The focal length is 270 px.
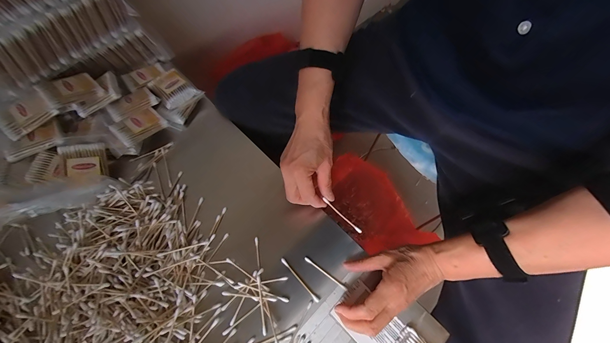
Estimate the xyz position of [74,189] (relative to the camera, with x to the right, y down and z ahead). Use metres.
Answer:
(-0.323, 0.026, 0.372)

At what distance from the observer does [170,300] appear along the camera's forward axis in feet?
1.150

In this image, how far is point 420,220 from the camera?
88.7 cm

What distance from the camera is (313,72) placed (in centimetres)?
33.1

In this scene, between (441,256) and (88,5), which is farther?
(88,5)

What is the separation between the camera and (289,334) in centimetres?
34.4

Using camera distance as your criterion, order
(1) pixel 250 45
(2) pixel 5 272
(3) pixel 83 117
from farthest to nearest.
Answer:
(1) pixel 250 45
(3) pixel 83 117
(2) pixel 5 272

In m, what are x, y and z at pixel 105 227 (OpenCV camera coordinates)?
(-0.274, 0.077, 0.366)

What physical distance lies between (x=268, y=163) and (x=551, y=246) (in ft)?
1.501

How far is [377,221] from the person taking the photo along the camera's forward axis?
803 millimetres

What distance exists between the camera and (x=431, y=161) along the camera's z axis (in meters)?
0.483

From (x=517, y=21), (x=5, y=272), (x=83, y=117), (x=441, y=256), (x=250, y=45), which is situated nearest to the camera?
(x=517, y=21)

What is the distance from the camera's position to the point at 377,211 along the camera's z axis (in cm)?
81.6

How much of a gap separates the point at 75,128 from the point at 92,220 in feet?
0.590

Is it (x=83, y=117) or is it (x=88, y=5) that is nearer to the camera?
(x=88, y=5)

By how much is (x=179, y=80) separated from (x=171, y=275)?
0.325 meters

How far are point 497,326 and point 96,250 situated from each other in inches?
22.03

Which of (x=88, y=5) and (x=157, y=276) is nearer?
(x=157, y=276)

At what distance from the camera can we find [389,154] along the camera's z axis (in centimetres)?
100.2

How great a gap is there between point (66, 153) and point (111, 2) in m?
0.247

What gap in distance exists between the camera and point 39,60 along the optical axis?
0.407 m

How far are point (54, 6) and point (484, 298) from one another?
29.67 inches

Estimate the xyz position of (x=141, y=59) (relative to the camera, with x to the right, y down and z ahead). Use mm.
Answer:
(-318, -219, 517)
